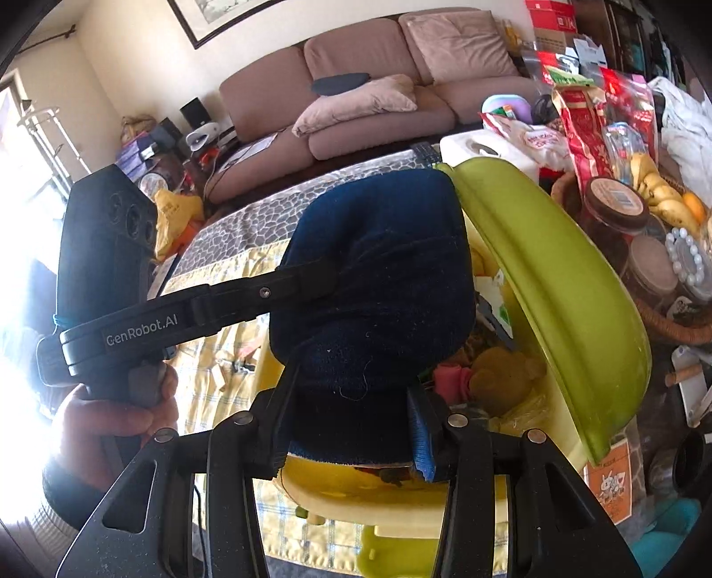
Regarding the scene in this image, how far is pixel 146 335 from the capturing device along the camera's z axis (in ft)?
0.246

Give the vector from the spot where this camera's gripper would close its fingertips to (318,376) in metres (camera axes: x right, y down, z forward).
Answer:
(-0.013, -0.004, -0.022)

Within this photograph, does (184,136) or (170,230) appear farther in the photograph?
(184,136)

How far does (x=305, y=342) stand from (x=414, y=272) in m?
0.057

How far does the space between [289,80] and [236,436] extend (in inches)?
69.36

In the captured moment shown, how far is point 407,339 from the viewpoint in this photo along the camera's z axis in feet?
0.346

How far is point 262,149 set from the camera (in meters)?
1.126

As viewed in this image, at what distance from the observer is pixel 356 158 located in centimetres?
103.8

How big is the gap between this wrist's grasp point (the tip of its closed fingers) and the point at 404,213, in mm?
83

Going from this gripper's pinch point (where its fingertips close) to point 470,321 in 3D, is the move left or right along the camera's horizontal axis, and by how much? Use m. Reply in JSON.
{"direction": "right", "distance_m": 0.050}

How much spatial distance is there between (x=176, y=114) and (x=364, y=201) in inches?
87.46

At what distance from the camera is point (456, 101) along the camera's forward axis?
34.13 inches

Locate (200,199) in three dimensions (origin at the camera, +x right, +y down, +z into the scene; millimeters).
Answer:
(-757, -486, 1184)

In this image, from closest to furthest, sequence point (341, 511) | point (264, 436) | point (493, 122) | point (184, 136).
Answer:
point (264, 436) < point (341, 511) < point (493, 122) < point (184, 136)

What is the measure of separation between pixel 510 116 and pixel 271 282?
23.70 inches

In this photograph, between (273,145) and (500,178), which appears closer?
(500,178)

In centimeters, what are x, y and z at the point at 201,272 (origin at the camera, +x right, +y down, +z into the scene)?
(-35.6, -5.5, 59.1)

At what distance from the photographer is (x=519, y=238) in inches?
4.56

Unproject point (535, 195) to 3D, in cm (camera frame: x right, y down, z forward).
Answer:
(11.3, -6.1, 13.0)

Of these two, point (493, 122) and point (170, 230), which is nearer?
point (493, 122)

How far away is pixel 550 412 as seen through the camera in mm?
133

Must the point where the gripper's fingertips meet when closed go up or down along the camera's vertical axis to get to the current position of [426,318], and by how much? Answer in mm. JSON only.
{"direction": "up", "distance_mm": 27}

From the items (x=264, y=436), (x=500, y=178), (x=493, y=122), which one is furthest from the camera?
(x=493, y=122)

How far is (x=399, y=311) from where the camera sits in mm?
111

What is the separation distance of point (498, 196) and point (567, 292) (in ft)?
0.249

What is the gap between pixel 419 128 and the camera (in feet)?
2.933

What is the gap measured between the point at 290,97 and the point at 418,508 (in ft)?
5.785
